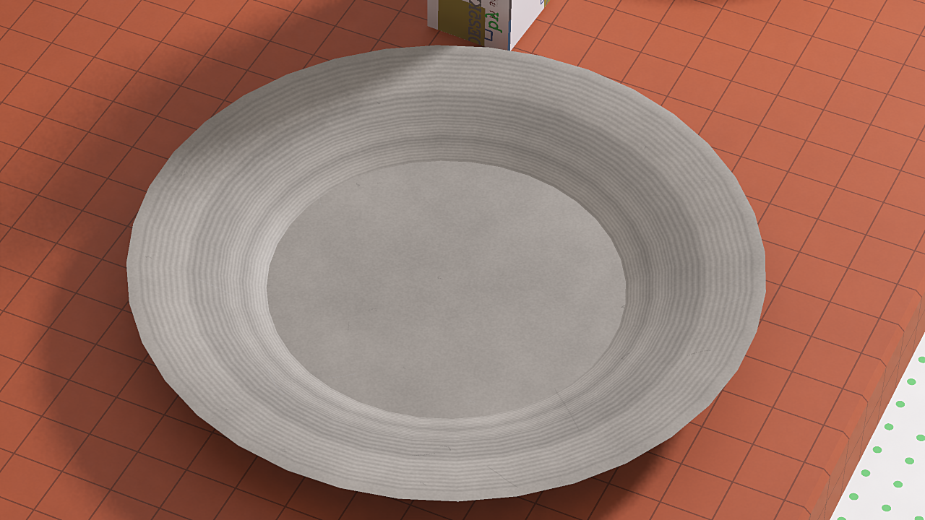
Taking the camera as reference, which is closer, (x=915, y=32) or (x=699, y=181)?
(x=699, y=181)

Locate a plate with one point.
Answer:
(446,273)

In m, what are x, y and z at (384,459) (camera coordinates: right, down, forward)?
(-0.021, 0.055, 0.890)

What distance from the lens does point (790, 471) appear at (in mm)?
906

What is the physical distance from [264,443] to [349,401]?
3.5cm

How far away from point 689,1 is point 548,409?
18.9cm

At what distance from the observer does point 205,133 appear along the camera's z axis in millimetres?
977

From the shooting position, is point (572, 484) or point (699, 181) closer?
point (572, 484)

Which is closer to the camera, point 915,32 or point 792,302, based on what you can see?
point 792,302

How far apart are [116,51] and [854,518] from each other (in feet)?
2.634

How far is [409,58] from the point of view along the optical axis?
1.002 meters

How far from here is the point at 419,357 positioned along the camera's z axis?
92.9 cm

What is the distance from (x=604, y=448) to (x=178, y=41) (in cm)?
22.3

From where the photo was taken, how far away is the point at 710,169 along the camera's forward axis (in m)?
0.969

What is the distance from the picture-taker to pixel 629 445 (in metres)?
0.892

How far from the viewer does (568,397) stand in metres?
0.916

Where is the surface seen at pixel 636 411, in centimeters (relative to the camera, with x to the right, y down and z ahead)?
(4.8, 4.2, 90.4)

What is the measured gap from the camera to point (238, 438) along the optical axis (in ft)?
2.925
